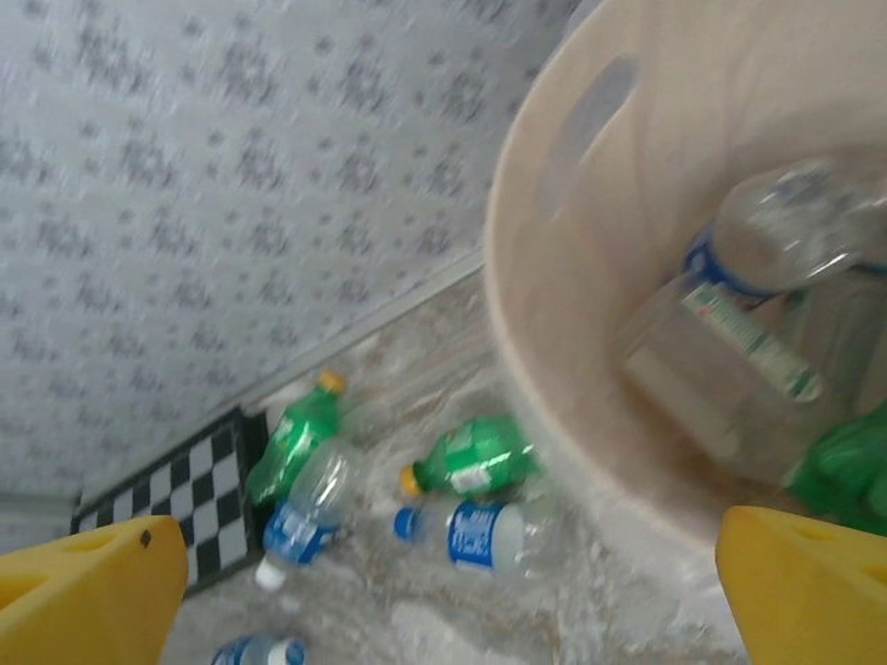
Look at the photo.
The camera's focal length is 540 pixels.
(1) To push the bin located at (663, 103) off the nearer of the photo's left and right edges, which side of it do I poke, left or right?
Solution: Left
(2) If the bin located at (663, 103) gets towed away from the middle of the image, which side goes last, right or left?
Solution: Left
